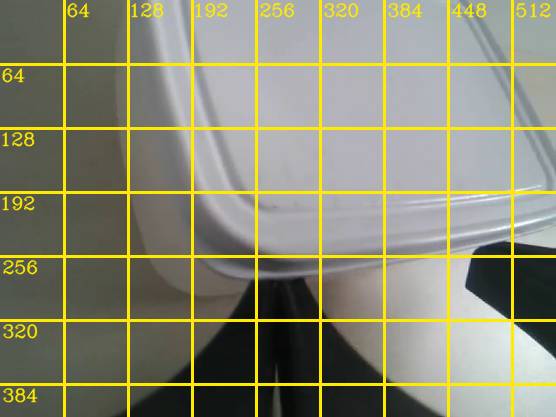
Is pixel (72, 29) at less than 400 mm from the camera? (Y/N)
Y

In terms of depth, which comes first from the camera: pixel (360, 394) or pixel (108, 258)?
Pixel (360, 394) is the nearer one.

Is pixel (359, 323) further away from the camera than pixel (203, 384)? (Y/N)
Y

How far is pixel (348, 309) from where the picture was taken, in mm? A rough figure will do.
Approximately 196 mm.

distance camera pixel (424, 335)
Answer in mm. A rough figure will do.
212 mm or so.

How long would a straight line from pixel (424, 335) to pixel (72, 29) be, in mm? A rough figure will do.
About 212 mm.

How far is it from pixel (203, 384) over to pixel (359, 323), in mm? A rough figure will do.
About 142 mm apart.

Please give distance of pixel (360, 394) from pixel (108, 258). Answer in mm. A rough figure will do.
About 115 mm apart.

